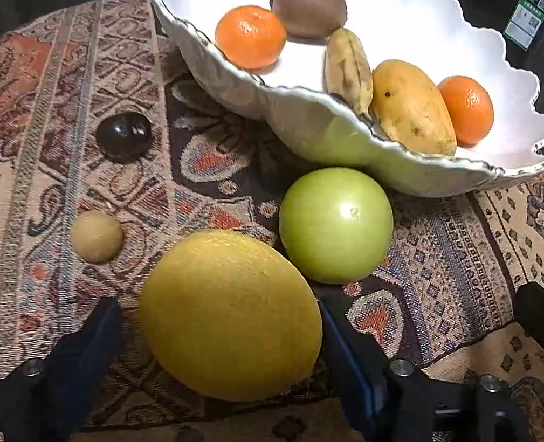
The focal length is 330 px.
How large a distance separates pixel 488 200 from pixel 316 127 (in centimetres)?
16.2

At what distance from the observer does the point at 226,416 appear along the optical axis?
0.110m

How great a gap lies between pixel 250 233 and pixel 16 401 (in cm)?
12.0

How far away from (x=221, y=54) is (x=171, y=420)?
14.2 centimetres

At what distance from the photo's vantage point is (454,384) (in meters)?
0.074

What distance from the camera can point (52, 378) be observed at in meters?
0.061

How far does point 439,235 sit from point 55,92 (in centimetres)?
26.1

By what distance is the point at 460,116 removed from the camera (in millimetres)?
182

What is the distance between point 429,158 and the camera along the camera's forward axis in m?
0.111

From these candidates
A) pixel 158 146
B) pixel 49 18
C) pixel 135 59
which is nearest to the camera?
pixel 158 146

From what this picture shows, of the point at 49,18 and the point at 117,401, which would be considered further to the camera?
the point at 49,18

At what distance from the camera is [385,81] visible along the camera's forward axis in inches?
7.09

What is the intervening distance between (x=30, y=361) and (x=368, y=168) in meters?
0.135

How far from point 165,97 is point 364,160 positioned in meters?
0.132

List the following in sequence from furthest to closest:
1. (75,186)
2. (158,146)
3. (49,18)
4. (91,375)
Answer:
(49,18)
(158,146)
(75,186)
(91,375)

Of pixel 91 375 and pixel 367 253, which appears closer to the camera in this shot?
pixel 91 375

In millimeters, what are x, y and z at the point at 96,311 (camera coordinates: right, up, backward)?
(-53, -28, -89)

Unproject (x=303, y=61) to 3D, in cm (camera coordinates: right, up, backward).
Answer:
(2.7, 11.5, -22.2)

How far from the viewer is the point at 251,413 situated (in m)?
0.113

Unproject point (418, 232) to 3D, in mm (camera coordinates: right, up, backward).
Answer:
(82, -7, -172)

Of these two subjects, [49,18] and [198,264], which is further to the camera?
[49,18]

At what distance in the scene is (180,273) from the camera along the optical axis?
0.293ft

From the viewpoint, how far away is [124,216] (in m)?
0.145
